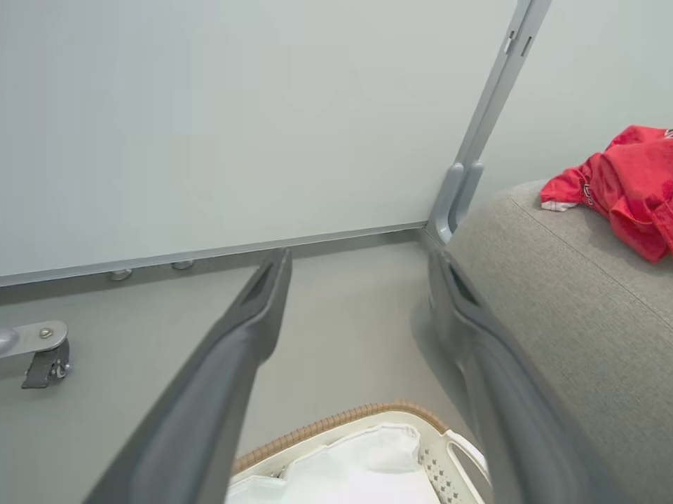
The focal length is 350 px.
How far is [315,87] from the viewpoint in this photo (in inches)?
20.10

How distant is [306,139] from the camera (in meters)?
0.562

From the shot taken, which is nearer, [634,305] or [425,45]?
[634,305]

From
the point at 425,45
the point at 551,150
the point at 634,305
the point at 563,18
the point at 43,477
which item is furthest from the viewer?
the point at 551,150

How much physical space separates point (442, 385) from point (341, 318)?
212 mm

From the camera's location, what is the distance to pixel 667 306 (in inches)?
12.33

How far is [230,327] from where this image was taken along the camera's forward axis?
7.7 cm

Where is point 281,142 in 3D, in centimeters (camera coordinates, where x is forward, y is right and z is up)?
(54.8, -8.7, 17.8)

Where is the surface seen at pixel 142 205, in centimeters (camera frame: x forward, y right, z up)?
(52.5, -29.4, 7.2)

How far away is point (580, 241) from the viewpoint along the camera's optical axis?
0.381m

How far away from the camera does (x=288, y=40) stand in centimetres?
45.2

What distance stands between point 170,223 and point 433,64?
51.6cm

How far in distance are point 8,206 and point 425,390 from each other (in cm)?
66.6

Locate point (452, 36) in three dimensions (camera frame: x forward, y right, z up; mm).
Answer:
(539, 193, 359)

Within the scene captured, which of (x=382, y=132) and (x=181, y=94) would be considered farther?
(x=382, y=132)

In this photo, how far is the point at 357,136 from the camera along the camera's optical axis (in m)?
0.598

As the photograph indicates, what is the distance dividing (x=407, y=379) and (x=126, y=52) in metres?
0.615

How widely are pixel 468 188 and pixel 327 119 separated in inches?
16.49

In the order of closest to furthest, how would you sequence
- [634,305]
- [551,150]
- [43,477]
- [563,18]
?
[634,305] < [43,477] < [563,18] < [551,150]

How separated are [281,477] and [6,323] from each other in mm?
511

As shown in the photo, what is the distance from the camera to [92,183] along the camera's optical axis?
47.4 cm

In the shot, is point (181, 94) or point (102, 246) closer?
point (181, 94)

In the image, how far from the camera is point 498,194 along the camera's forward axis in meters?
0.490
